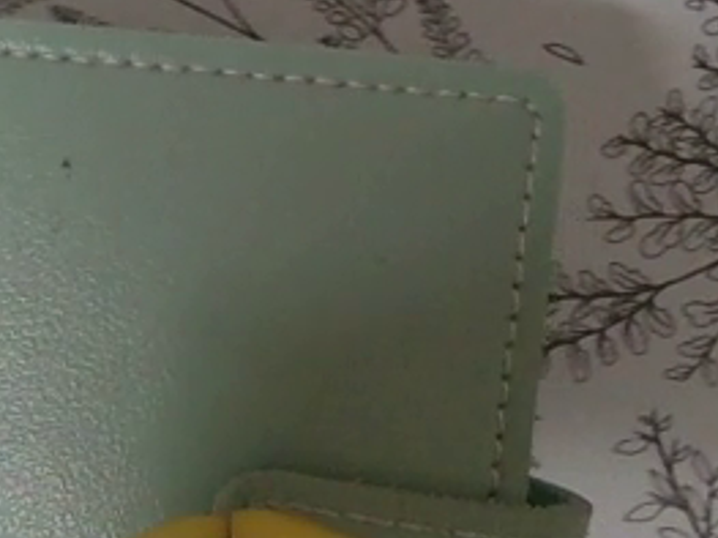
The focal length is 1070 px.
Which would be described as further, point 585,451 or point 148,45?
point 585,451

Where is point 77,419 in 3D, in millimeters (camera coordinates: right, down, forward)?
(-28, 15, 105)

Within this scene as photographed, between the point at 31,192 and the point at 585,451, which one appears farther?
the point at 585,451

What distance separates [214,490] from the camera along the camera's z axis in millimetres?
106

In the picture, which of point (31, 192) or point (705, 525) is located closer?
point (31, 192)

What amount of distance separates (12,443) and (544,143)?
60 millimetres

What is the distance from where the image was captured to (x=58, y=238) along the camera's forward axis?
104mm

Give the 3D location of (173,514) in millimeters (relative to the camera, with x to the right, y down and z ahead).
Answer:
(-18, 24, 106)

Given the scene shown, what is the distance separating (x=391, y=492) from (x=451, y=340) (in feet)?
0.05

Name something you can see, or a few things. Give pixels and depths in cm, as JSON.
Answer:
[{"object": "card holder", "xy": [154, 269], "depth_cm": 10.4}]

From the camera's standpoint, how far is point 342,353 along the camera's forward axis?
106 mm

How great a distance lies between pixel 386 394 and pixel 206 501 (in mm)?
20

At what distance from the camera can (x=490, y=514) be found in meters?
0.11

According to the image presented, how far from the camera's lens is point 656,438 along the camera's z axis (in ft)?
0.45

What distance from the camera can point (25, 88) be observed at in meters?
0.10

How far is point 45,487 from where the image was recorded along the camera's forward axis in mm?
106

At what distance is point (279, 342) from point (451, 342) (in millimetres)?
17

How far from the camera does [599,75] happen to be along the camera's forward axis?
13.2cm
